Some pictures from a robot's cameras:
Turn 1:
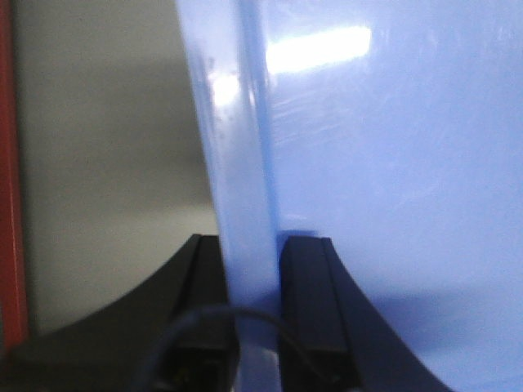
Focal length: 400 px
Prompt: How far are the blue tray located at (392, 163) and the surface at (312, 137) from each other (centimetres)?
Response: Around 2.8 centimeters

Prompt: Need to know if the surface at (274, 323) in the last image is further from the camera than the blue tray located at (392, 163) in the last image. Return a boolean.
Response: False

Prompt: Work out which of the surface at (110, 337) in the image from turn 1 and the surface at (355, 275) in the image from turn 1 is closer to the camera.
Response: The surface at (110, 337) in the image from turn 1

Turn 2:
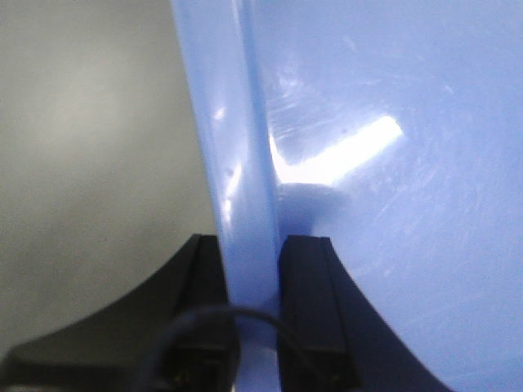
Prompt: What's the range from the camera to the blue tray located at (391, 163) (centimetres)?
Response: Around 13.7 centimeters

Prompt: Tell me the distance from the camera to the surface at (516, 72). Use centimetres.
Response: Around 13.2 centimeters

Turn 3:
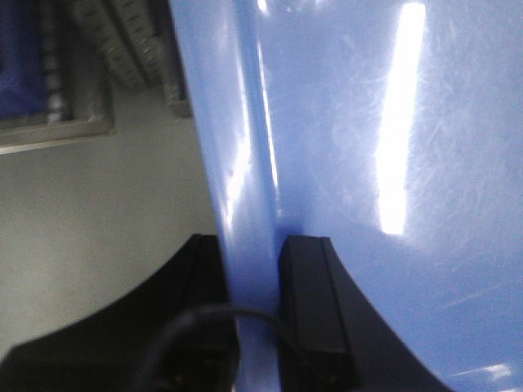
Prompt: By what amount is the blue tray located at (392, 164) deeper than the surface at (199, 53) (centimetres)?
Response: Around 6.2 centimeters

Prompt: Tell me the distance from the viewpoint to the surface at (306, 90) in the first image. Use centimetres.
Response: Around 12.4 centimeters

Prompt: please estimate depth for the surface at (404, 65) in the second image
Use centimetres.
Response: Around 12.8 centimeters

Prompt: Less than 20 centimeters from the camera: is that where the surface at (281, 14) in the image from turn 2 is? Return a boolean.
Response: True

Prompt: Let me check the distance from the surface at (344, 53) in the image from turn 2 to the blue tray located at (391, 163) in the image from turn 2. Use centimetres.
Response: Around 4.0 centimeters

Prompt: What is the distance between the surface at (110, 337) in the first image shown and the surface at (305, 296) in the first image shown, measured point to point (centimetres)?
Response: Around 3.9 centimeters

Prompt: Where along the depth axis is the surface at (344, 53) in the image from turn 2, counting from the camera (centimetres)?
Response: Around 12.7 centimeters

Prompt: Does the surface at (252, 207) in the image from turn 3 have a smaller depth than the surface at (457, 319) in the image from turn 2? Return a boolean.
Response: True

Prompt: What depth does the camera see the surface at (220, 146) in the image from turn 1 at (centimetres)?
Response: Around 8.4 centimeters

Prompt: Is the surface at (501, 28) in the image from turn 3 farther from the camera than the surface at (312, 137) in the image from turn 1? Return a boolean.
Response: True

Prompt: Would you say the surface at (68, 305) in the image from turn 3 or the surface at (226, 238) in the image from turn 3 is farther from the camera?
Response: The surface at (68, 305) in the image from turn 3

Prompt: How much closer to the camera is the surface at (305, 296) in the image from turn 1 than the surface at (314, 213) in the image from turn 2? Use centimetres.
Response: 5.8 centimeters

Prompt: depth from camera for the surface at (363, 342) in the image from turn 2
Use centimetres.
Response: Around 6.9 centimeters

